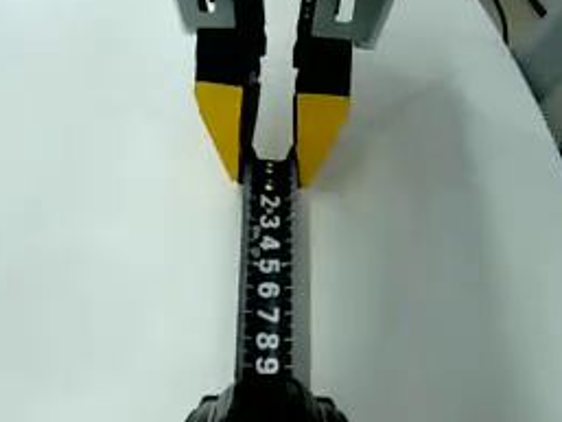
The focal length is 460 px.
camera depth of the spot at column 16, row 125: 24.6 centimetres
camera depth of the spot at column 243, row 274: 18.4 centimetres
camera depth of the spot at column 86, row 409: 15.4 centimetres
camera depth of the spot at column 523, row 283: 19.6 centimetres
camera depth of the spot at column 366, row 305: 18.6 centimetres
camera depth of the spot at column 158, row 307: 18.1 centimetres
